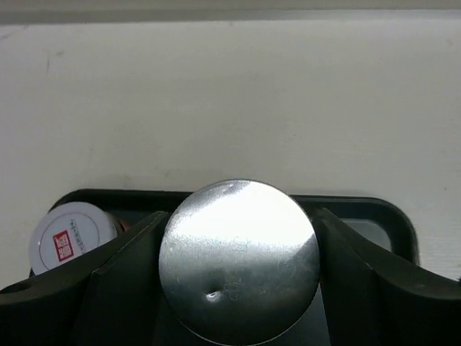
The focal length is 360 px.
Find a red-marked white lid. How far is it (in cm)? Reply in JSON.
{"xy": [74, 228], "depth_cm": 25.5}
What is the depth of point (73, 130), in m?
0.40
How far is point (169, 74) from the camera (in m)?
0.41
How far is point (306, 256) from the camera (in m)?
0.12
